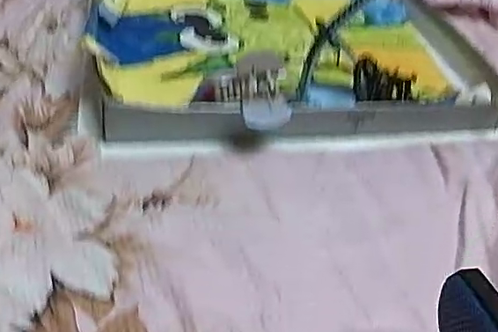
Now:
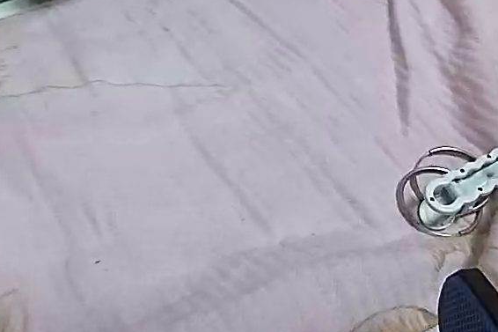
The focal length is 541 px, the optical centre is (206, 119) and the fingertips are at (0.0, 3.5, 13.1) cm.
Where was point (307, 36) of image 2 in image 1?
[407, 214]
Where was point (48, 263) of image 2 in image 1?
[251, 313]
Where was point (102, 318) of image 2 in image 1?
out of view
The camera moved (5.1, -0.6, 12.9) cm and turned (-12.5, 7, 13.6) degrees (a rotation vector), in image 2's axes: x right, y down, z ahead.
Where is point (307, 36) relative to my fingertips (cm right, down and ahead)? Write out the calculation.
Same point in image 1: (407, 214)
Lens distortion: too large to triangulate
Estimated depth ≈ 22.1 cm
Right of the camera = (x - centre x) × depth / focal length = (307 - 206) × 22.1 / 541 = 4.1 cm
Down from the camera = (y - centre y) × depth / focal length = (36 - 119) × 22.1 / 541 = -3.4 cm
From the fingertips = (right, down, depth) - fingertips = (4.1, -3.4, 22.1) - (0.0, 3.5, 13.1) = (4.1, -6.9, 9.0) cm
Between the fingers? no
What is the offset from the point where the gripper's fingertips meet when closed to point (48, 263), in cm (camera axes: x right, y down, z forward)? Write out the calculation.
Same point in image 1: (251, 313)
Lens distortion: too large to triangulate
Estimated depth ≈ 14.6 cm
Right of the camera ≈ -4.5 cm
Down from the camera ≈ 4.1 cm
From the fingertips = (right, down, depth) - fingertips = (-4.5, 4.1, 14.6) - (0.0, 3.5, 13.1) = (-4.5, 0.6, 1.5) cm
Between the fingers? maybe
